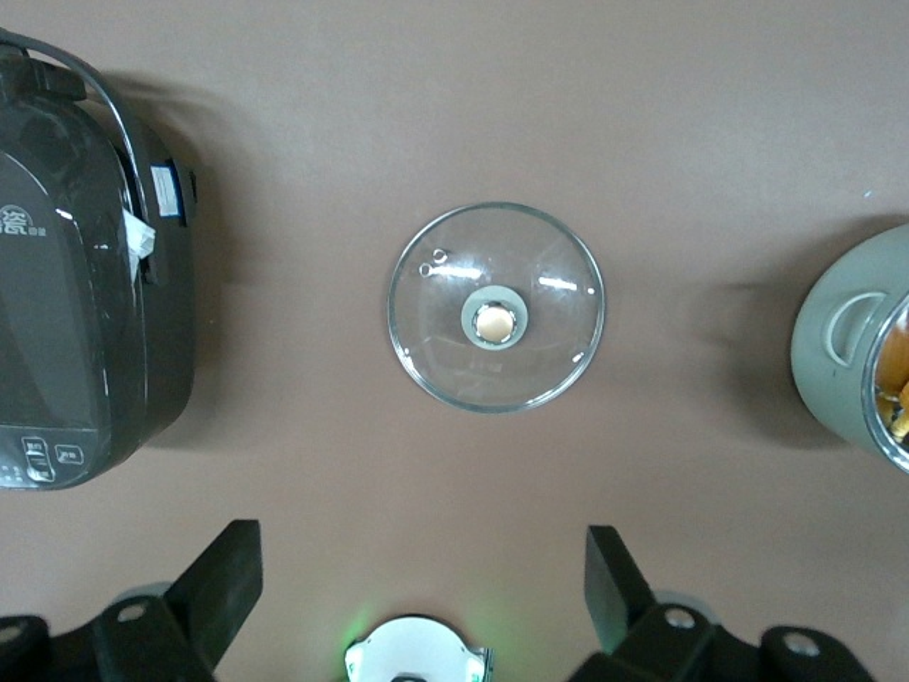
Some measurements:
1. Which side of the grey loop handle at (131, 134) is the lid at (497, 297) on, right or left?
right
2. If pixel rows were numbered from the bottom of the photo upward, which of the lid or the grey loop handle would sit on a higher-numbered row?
the grey loop handle
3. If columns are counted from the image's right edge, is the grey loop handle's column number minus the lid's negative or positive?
positive
